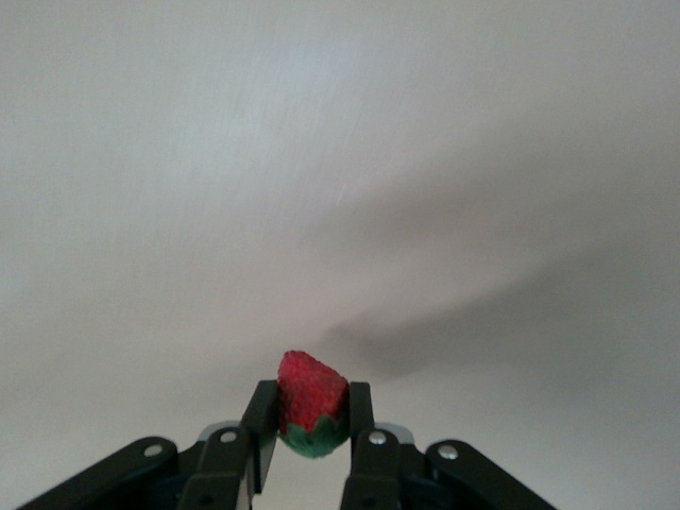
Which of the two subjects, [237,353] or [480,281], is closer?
[480,281]

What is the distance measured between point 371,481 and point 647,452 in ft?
0.636

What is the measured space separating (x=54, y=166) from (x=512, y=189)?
9.00 inches

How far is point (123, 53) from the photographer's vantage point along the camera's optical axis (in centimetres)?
19.4

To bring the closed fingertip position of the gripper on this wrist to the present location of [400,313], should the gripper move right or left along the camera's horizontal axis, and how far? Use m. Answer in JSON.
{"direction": "right", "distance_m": 0.040}

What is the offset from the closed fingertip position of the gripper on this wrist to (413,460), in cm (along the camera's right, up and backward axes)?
(3.0, 0.4, 5.1)

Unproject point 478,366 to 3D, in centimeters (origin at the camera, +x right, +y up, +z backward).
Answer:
(6.9, -5.5, -20.7)

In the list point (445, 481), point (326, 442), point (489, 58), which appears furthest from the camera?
point (489, 58)

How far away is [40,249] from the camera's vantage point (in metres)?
0.223

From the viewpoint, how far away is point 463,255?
7.71 inches

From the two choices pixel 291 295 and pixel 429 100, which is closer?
pixel 429 100

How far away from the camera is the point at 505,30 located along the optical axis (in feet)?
0.564

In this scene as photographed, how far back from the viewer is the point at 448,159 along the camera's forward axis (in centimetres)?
18.7

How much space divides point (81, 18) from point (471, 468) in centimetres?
24.4

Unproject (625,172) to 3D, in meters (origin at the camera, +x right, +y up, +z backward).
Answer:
(0.124, 0.037, -0.179)

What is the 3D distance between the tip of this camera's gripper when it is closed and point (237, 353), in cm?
7.5

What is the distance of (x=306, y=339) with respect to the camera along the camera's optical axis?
21.5cm

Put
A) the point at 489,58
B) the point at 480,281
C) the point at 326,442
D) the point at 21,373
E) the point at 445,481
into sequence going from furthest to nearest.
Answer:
the point at 21,373 → the point at 480,281 → the point at 489,58 → the point at 326,442 → the point at 445,481

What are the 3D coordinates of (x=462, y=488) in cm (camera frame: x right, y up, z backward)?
(2.8, -5.4, -9.6)

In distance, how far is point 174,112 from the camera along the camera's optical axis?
0.197 m

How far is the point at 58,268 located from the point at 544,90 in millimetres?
260

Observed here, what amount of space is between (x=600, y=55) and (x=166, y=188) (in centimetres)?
20.6

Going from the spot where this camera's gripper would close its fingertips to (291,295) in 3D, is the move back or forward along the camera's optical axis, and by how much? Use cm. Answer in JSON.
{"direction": "forward", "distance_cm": 4.7}

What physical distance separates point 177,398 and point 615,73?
0.269 m

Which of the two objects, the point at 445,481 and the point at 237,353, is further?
the point at 237,353

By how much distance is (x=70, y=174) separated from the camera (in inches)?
8.31

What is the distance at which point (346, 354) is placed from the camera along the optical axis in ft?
0.704
